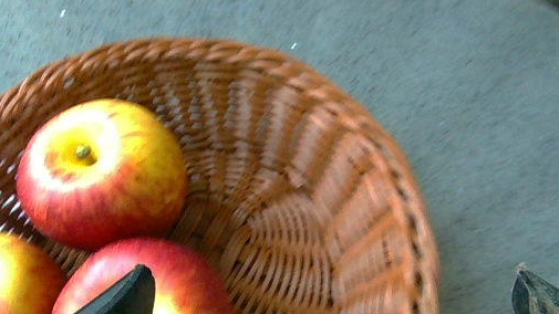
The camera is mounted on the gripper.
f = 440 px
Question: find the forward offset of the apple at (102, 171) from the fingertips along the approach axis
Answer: The apple at (102, 171) is 103 millimeters ahead.

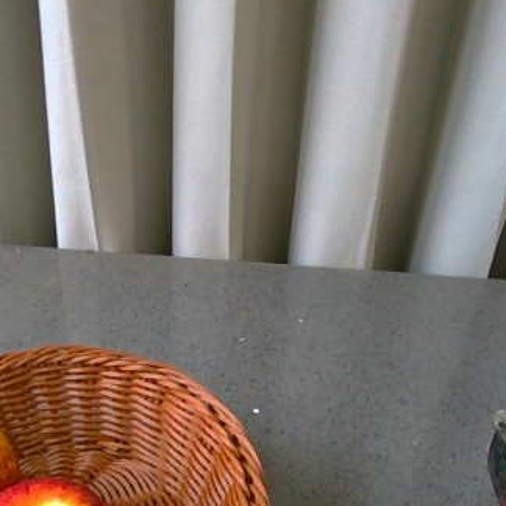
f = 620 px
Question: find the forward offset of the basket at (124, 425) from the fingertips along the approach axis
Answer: The basket at (124, 425) is 234 millimeters ahead.

